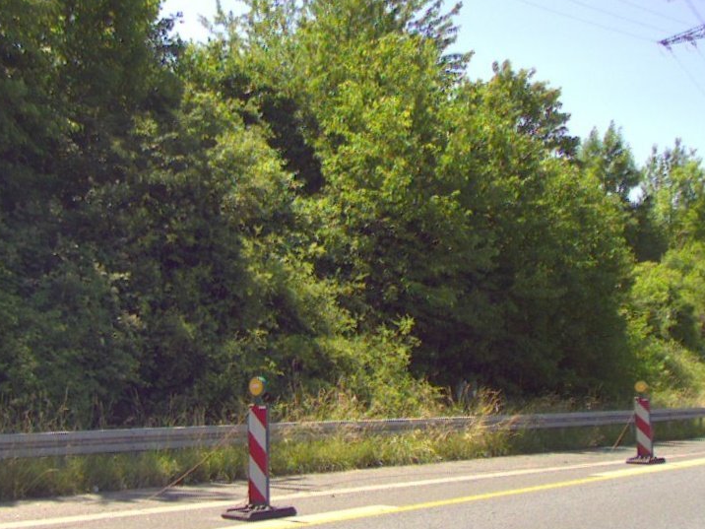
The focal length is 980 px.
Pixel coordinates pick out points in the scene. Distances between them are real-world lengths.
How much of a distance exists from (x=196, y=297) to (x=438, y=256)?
27.2ft

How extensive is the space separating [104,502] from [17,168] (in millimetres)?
10397

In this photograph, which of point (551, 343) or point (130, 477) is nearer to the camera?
point (130, 477)

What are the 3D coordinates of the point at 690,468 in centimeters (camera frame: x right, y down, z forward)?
(557, 335, 1775)

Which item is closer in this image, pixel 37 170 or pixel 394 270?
pixel 37 170

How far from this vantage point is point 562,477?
50.9 feet

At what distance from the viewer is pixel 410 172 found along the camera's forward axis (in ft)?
77.0

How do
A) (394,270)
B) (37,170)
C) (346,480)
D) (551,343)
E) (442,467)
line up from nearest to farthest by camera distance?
1. (346,480)
2. (442,467)
3. (37,170)
4. (394,270)
5. (551,343)

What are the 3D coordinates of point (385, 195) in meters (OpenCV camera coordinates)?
(0.67, -1.52, 23.70)

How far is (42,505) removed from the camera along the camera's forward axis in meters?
10.7

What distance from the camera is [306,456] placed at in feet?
52.1

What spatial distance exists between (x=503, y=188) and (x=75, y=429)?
1468 cm

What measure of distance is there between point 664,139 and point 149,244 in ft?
177

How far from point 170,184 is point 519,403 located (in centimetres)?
1120

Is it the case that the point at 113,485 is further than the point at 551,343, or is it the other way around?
the point at 551,343

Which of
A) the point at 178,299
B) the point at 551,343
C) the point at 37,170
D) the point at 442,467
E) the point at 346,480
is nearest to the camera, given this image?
the point at 346,480

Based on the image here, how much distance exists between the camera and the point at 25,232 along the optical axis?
59.5 ft

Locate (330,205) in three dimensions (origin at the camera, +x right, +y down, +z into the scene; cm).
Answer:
(-60, -133, 2385)

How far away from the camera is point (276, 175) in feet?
79.4

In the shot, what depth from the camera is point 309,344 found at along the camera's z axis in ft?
66.1

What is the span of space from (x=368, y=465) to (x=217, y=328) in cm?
443

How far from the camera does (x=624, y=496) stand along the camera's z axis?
42.9 ft

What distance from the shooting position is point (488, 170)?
27.4 meters
